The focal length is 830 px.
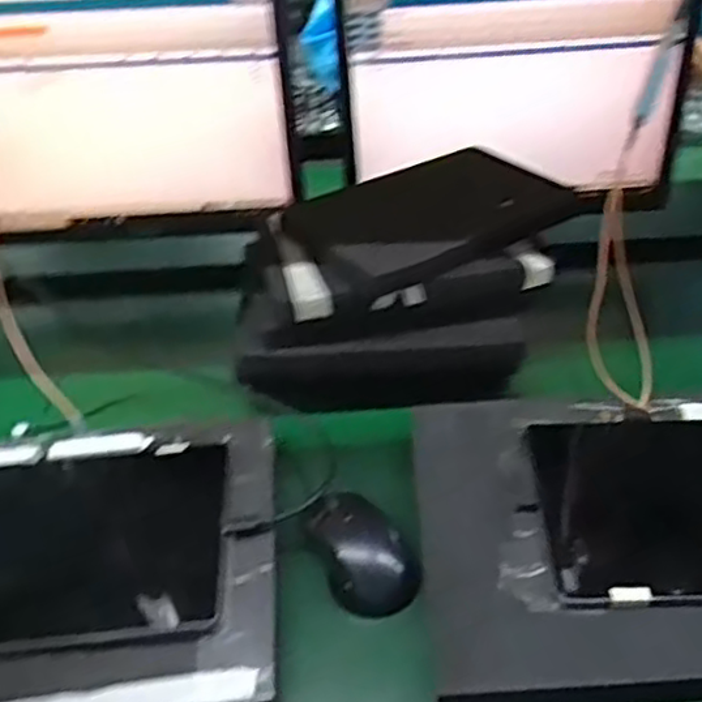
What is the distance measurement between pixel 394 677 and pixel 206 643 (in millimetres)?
122

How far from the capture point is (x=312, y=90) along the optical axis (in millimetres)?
843

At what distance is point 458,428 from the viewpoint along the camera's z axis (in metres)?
0.666

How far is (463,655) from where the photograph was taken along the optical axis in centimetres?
52.6

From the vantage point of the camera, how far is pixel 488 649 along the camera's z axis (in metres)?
0.523

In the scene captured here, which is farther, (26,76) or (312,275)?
(26,76)

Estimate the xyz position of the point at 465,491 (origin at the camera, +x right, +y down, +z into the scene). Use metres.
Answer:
(0.086, 0.105, 0.614)

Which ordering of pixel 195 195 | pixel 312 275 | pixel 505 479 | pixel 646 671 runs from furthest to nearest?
pixel 195 195 → pixel 312 275 → pixel 505 479 → pixel 646 671

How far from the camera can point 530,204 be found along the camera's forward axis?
33.89 inches

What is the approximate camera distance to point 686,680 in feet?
1.615

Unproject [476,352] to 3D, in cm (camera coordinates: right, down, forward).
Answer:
(10.7, 0.2, 69.8)

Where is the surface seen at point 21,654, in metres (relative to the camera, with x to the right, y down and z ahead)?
(-0.205, 0.190, 0.522)

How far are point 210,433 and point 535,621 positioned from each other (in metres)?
0.294

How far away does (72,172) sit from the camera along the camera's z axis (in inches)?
35.39

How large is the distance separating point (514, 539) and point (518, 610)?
0.054 metres

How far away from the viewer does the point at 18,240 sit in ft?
3.011

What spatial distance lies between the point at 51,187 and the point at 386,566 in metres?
0.576

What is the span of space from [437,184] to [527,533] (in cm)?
44.0

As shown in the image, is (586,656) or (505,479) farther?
(505,479)

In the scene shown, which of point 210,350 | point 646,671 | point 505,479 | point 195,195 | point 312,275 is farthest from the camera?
point 195,195

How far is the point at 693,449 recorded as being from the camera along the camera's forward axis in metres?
0.759

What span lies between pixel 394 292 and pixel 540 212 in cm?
26.3

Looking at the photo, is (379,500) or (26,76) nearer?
(379,500)
